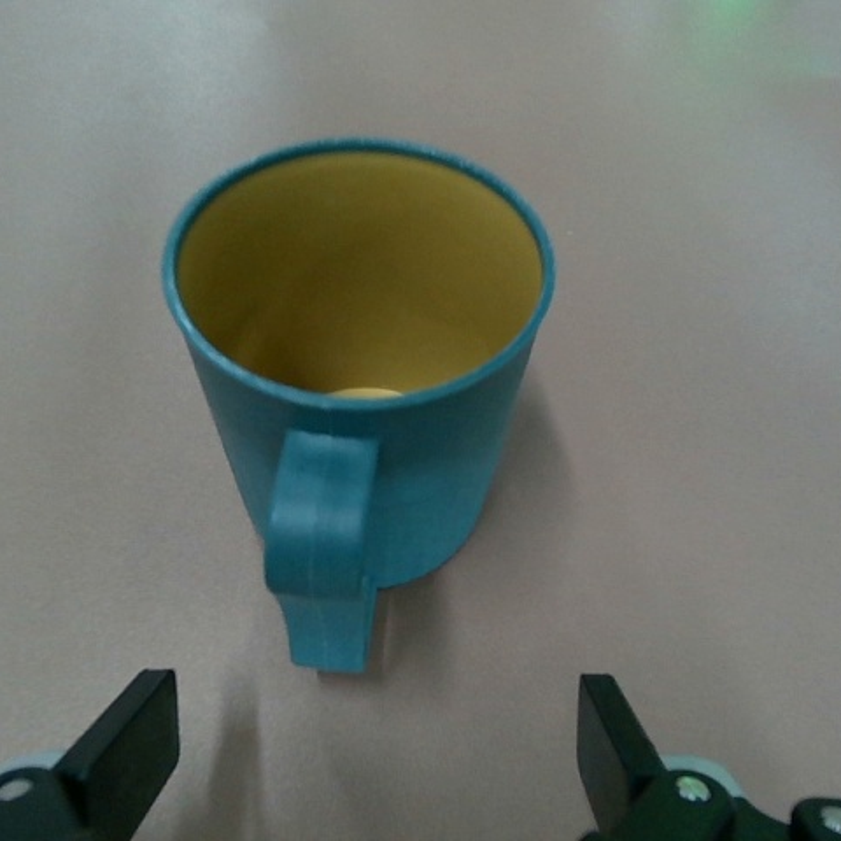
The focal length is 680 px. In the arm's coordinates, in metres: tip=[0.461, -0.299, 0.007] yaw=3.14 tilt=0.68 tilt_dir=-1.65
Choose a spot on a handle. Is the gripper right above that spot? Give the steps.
Handle: at (316, 565)
Where the gripper would land: (381, 699)
Gap right in the image ≈ -0.011 m
Gap up in the image ≈ 0.006 m
Image right, in the arm's axes = (cos(yaw), sin(yaw)) = (cos(3.14), sin(3.14)) = (-1.000, 0.002)
Image up, in the arm's axes = (-sin(yaw), cos(yaw)) = (-0.002, -1.000)
Move = gap right * image right + gap up * image up = -0.011 * (-1.000, 0.002) + 0.006 * (-0.002, -1.000) = (0.011, -0.006) m
Target = tip + move = (0.461, -0.299) + (0.011, -0.006) = (0.472, -0.305) m
Length of the move = sqrt(0.011^2 + (-0.006)^2) = 0.013 m
Lined up (within 0.02 m)? 0.013 < 0.02, so yes
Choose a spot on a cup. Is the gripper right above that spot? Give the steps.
Cup: at (358, 284)
Where the gripper would land: (381, 699)
Gap right in the image ≈ -0.009 m
Gap up in the image ≈ 0.104 m
Image right, in the arm's axes = (cos(yaw), sin(yaw)) = (cos(3.14), sin(3.14)) = (-1.000, 0.002)
Image up, in the arm's axes = (-sin(yaw), cos(yaw)) = (-0.002, -1.000)
Move = gap right * image right + gap up * image up = -0.009 * (-1.000, 0.002) + 0.104 * (-0.002, -1.000) = (0.009, -0.104) m
Target = tip + move = (0.461, -0.299) + (0.009, -0.104) = (0.470, -0.403) m
Length of the move = sqrt(0.009^2 + (-0.104)^2) = 0.104 m
Lined up (within 0.02 m)? 0.104 >= 0.02, so no
